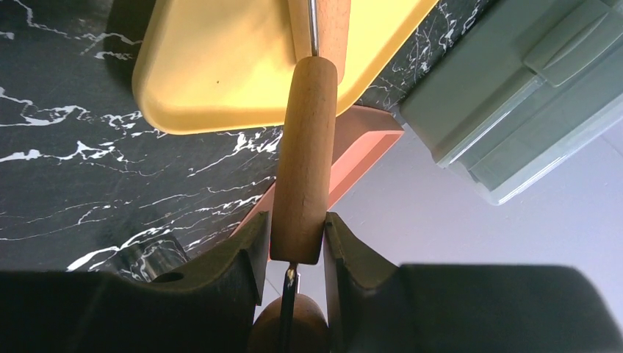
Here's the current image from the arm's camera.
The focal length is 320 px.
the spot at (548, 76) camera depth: 38.8 cm
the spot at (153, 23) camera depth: 11.5 cm
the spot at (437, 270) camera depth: 3.4 cm
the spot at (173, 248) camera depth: 29.9 cm
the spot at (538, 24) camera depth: 39.3 cm
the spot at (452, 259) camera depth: 69.4 cm
